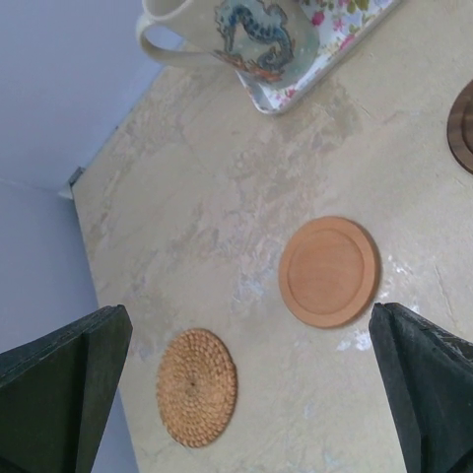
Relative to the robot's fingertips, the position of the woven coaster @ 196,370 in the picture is lower.
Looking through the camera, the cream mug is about 34.2 centimetres away.
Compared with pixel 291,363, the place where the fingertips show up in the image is higher.
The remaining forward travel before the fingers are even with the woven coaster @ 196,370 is 10.1 centimetres.
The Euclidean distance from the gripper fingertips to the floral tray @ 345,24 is 33.2 centimetres.
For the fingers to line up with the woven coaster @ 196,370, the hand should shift 6.7 centimetres left.
